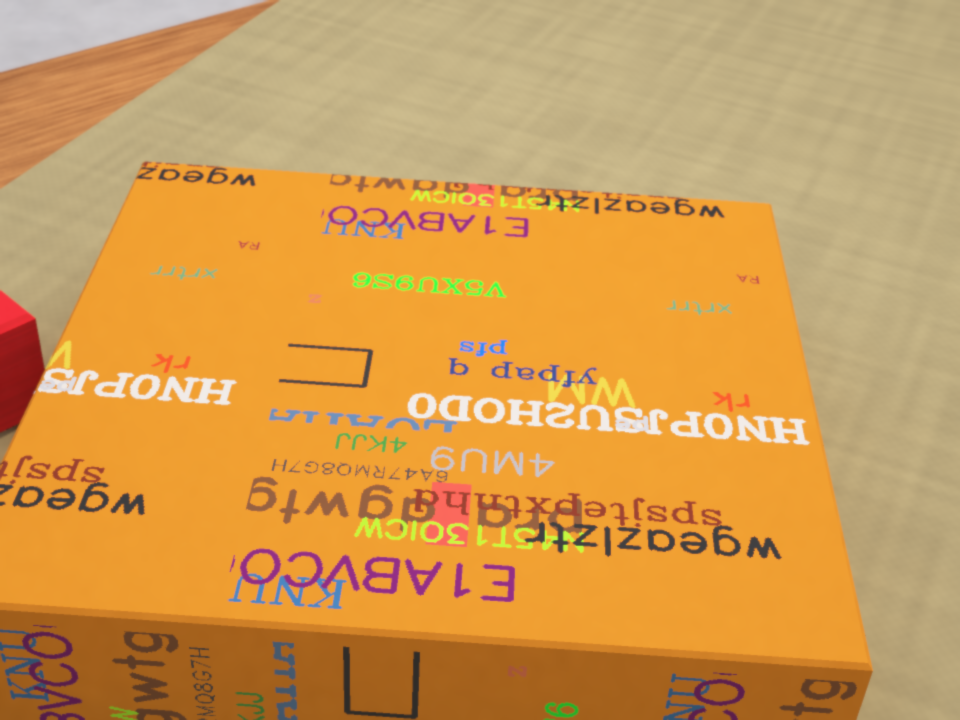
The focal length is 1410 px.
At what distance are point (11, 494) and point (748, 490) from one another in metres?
0.126

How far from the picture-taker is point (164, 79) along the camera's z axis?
0.424 meters

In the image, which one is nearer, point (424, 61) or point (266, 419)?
point (266, 419)

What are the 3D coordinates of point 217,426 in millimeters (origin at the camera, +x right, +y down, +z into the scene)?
(-47, 12, 252)

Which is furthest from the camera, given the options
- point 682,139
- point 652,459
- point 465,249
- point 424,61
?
point 424,61

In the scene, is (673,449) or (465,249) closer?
(673,449)

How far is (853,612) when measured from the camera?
22.4 centimetres

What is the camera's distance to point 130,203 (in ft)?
1.013

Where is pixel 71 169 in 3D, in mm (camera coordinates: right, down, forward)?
(-110, -51, 381)

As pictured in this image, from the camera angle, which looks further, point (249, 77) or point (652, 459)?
point (249, 77)

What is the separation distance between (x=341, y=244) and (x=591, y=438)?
0.078m

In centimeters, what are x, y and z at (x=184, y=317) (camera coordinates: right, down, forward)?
(-5.8, -0.8, 27.7)

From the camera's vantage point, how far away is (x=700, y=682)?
0.220 meters

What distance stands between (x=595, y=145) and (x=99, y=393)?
0.631 ft

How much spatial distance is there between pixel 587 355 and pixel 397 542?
6.3 cm

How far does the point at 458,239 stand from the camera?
11.96 inches

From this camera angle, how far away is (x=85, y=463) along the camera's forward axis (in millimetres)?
243

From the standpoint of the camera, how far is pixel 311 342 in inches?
10.73

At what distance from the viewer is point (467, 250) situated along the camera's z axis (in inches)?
11.83

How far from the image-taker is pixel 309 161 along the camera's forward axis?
390mm

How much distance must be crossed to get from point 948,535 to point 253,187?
16.6 cm

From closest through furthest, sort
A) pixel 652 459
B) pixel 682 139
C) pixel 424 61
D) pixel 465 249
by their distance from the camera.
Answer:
pixel 652 459 < pixel 465 249 < pixel 682 139 < pixel 424 61

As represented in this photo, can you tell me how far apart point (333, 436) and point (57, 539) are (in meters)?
0.051
